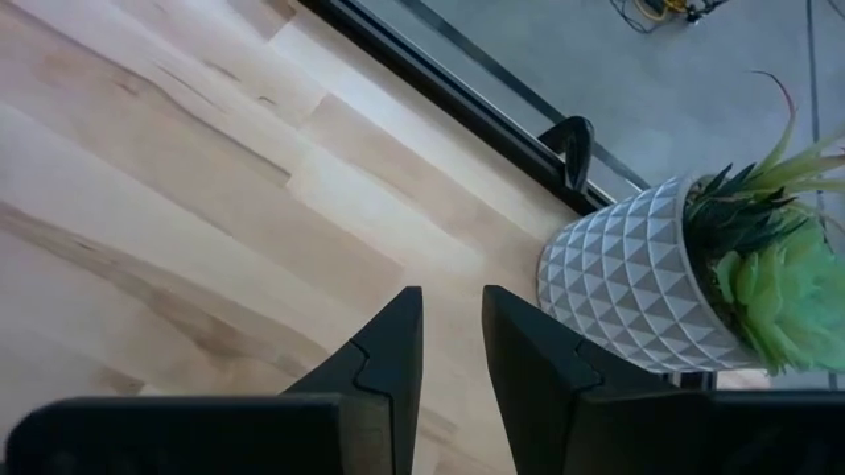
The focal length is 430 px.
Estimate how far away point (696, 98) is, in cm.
233.5
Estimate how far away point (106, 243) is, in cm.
23.0
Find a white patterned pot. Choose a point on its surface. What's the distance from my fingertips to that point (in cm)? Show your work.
Where the fingertips would meet: at (461, 309), depth ≈ 10.9 cm
White patterned pot: at (617, 285), depth ≈ 27.8 cm
Ahead = object depth − fingertip depth = 27.8 − 10.9 = 16.9 cm
Right of the fingertips ≈ 11.8 cm
Down from the fingertips ≈ 1.4 cm
Total distance = √(ahead² + right² + down²) = √(16.9² + 11.8² + 1.4²) = 20.7 cm
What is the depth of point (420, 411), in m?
0.280
